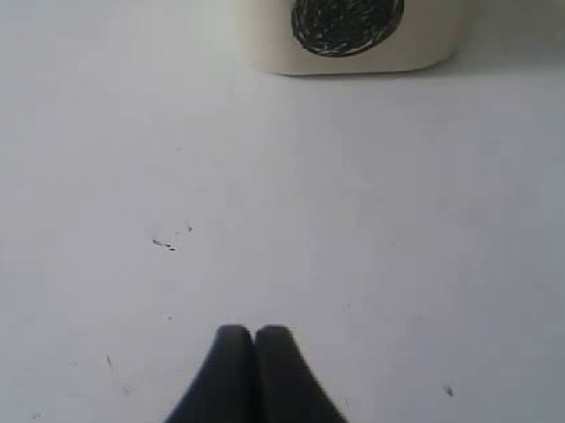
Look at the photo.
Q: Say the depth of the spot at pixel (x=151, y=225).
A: 326 mm
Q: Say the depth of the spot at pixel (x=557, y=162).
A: 361 mm
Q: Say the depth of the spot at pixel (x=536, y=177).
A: 353 mm
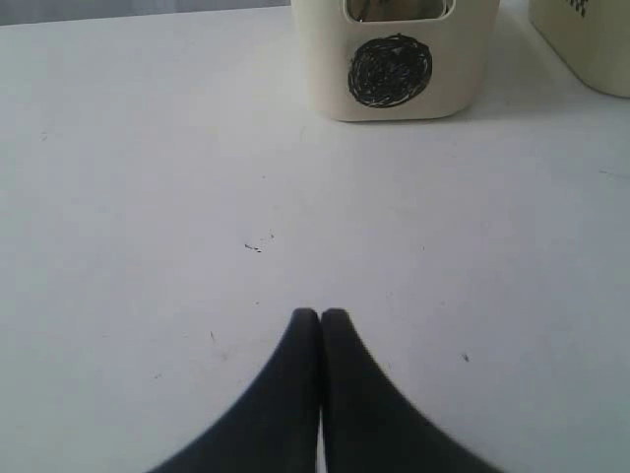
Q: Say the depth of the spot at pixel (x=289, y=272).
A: 301 mm
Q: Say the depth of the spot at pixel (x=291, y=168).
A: 385 mm
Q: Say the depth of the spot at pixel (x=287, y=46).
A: 560 mm
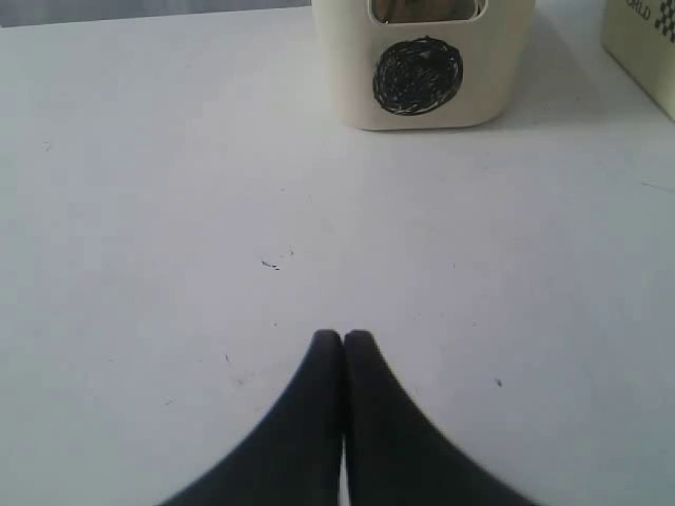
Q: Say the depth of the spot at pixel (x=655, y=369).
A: 240 mm
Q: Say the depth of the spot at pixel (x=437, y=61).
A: 355 mm
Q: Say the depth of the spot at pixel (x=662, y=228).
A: 312 mm
